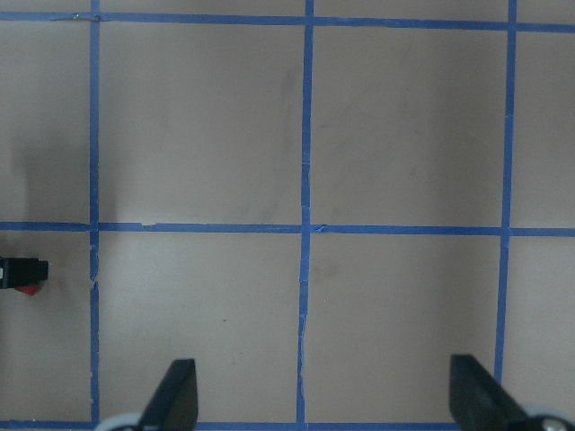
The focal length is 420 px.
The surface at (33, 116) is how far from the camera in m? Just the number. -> 0.469
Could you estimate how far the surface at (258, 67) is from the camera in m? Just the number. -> 0.473
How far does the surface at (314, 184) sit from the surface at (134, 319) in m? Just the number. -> 0.261
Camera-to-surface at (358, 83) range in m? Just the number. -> 0.476
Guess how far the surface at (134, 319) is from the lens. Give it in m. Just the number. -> 0.485
